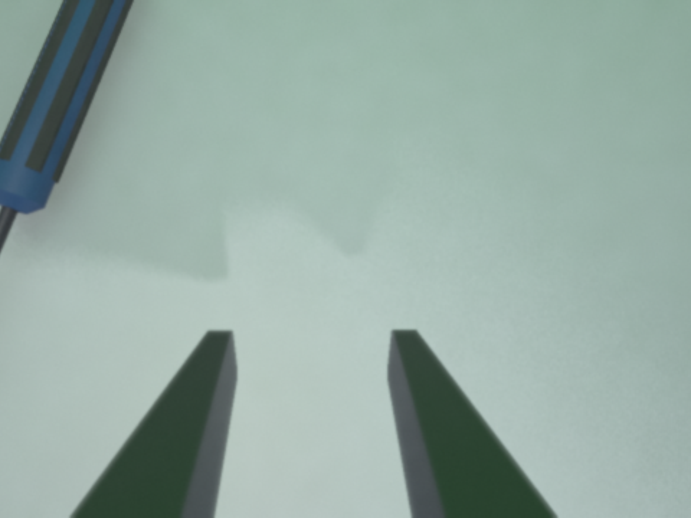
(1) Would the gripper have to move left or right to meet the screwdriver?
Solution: Left
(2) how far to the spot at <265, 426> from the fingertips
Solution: Approximately 36 mm
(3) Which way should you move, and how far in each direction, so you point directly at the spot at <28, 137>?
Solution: Left: 68 mm, up: 37 mm
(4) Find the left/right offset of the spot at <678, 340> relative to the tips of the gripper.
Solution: Right: 116 mm
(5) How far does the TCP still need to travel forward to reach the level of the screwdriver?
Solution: Approximately 29 mm
